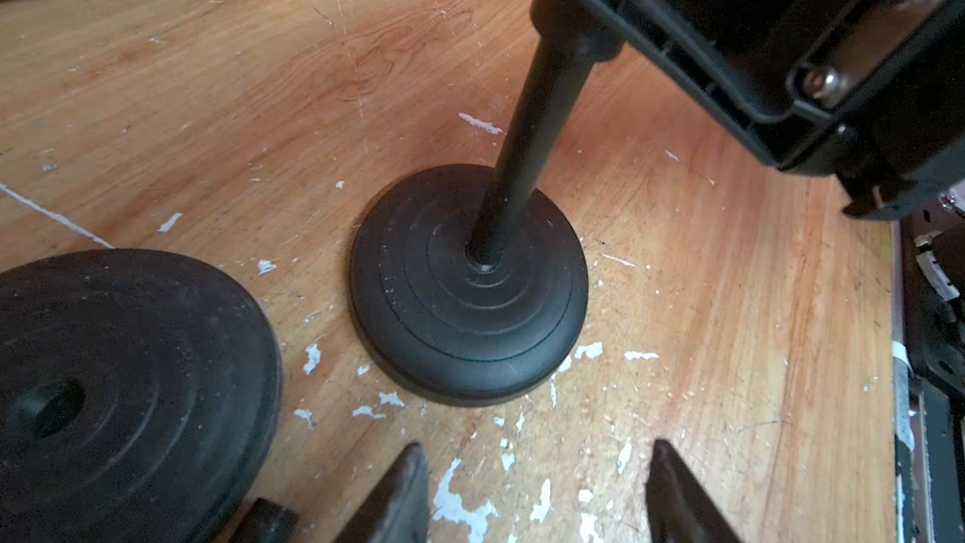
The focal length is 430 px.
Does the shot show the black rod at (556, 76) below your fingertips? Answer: no
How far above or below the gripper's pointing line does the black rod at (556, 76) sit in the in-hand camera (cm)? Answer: up: 6.8
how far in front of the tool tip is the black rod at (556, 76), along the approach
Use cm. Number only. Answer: 5.8
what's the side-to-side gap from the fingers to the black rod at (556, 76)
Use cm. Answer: right: 0.6
